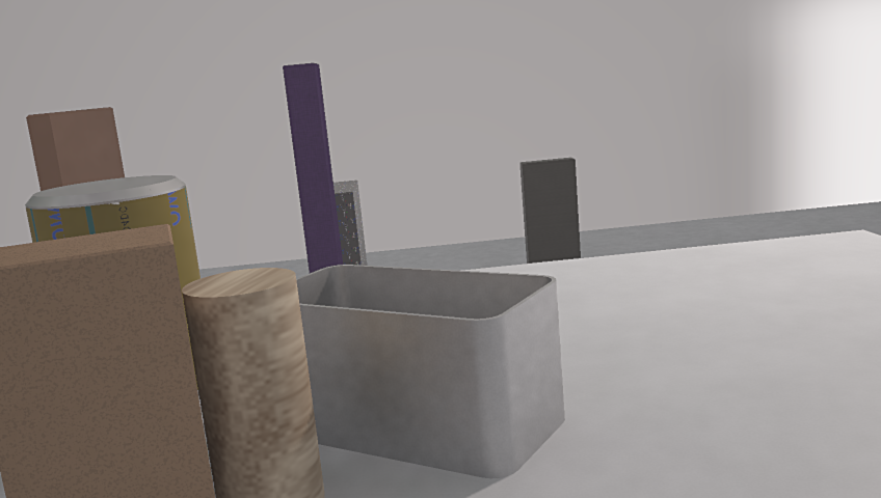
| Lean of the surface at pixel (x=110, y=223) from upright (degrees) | 0 |
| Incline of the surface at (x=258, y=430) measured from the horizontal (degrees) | 90 |
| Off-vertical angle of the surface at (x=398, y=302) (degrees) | 0 |
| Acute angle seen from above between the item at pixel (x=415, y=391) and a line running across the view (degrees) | 31 |
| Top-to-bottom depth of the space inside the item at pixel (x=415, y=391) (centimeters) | 6.0 |
